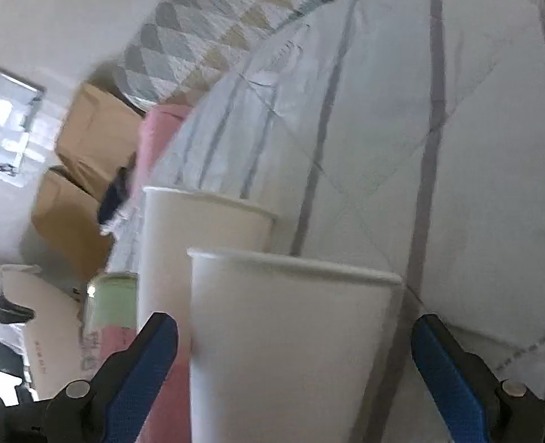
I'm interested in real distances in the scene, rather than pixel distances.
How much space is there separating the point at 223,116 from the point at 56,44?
136.5 centimetres

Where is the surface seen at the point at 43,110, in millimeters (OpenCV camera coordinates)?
(-1085, -521, 1311)

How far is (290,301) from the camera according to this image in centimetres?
8.1

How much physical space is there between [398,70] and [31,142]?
183.4 cm

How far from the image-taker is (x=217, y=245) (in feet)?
0.50

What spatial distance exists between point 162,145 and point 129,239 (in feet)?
2.55

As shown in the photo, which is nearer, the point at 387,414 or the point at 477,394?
the point at 477,394

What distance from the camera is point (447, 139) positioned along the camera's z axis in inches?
4.61

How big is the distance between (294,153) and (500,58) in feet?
0.39

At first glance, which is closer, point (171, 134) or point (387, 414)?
point (387, 414)

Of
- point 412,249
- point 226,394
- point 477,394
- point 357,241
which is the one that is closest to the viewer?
point 477,394

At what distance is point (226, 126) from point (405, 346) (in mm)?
220

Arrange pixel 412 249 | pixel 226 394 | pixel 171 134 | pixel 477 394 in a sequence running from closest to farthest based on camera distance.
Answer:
1. pixel 477 394
2. pixel 226 394
3. pixel 412 249
4. pixel 171 134

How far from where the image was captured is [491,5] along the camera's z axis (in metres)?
0.12

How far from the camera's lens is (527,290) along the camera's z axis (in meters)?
0.08

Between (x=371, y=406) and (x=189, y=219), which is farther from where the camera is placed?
(x=189, y=219)

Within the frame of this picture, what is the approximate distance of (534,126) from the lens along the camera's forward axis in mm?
90

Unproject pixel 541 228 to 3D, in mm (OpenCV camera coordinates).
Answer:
(80, 2, 81)

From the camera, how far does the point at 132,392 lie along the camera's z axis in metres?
0.08

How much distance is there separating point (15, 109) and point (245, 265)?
1.77 m

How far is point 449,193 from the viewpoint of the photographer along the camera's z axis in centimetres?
11.0

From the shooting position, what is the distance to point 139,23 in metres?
1.15

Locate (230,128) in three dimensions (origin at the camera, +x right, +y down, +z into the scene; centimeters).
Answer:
(-3.3, -7.3, 26.4)
